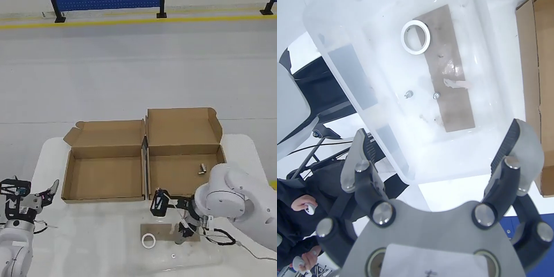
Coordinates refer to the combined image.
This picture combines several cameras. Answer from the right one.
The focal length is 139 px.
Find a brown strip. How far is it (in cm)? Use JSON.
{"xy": [451, 61], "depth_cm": 23.8}
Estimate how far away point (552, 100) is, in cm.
23.4
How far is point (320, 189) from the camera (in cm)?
77.5
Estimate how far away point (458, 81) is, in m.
0.250
